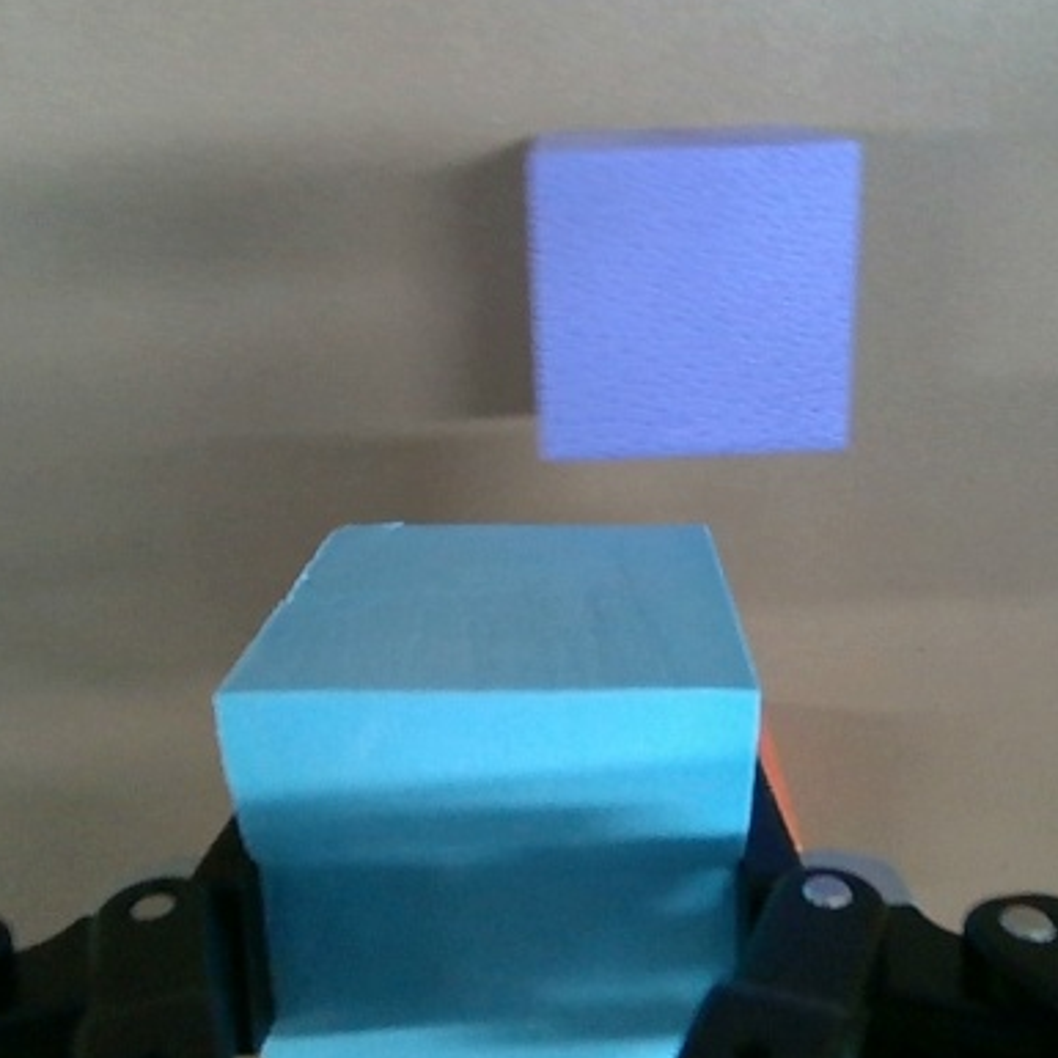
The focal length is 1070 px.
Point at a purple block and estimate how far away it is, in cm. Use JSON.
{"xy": [693, 295], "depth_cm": 19.4}
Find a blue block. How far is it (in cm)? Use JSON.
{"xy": [490, 806], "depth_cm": 12.1}
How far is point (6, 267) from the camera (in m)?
0.253
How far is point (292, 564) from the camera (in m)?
0.278
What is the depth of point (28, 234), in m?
0.250
